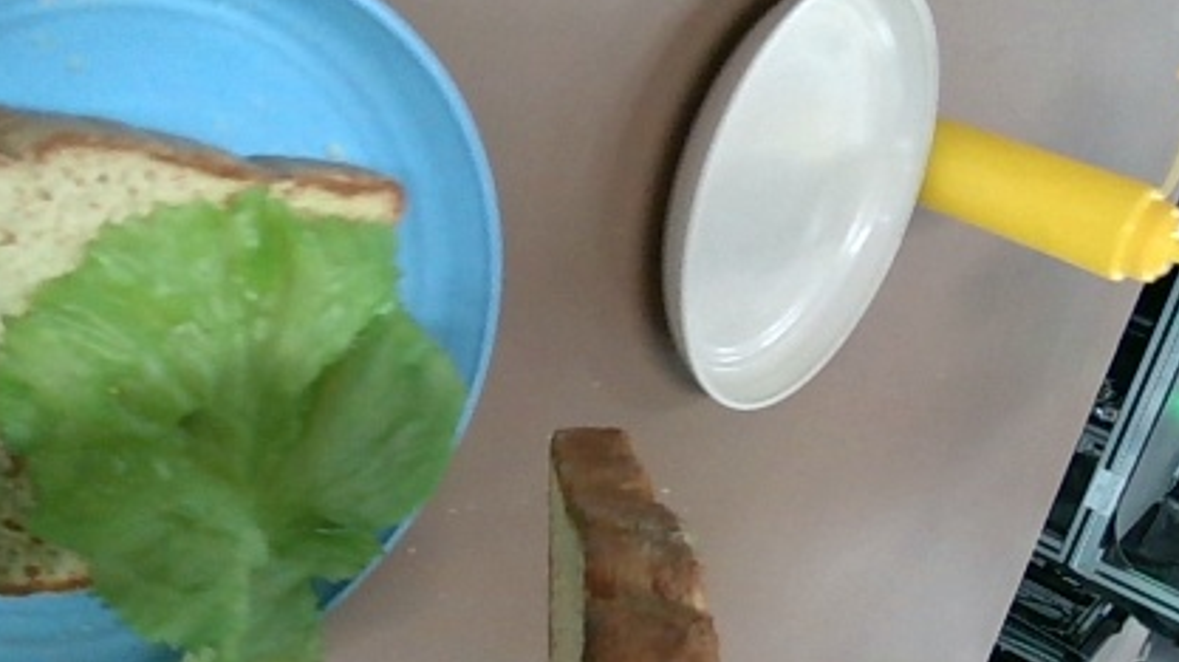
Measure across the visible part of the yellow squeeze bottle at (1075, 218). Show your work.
Actual size: about 4.9 cm
Endpoints: (1063, 257), (1093, 166)
Size in pixels = sqrt((1093 - 1063)^2 + (257 - 166)^2) = 96 px
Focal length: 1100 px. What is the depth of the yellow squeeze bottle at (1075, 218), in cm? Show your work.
Depth = focal length * actual size / size in pixels = 1100 * 4.9 / 96 = 56.1 cm
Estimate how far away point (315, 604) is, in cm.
32.3
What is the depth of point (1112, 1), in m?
0.816
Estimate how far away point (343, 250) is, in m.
0.283
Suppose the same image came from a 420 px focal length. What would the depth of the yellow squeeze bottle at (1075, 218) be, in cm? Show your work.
Depth = focal length * actual size / size in pixels = 420 * 4.9 / 96 = 21.4 cm
